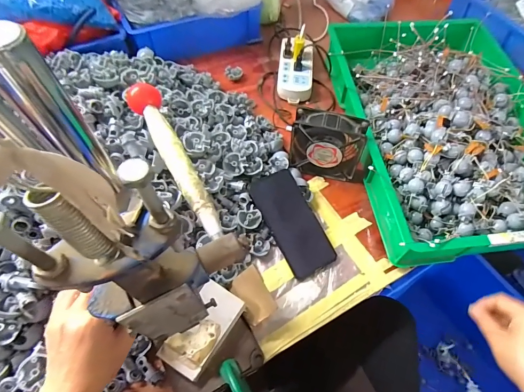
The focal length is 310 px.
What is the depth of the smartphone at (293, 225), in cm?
50.0
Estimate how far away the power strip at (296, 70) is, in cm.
70.4
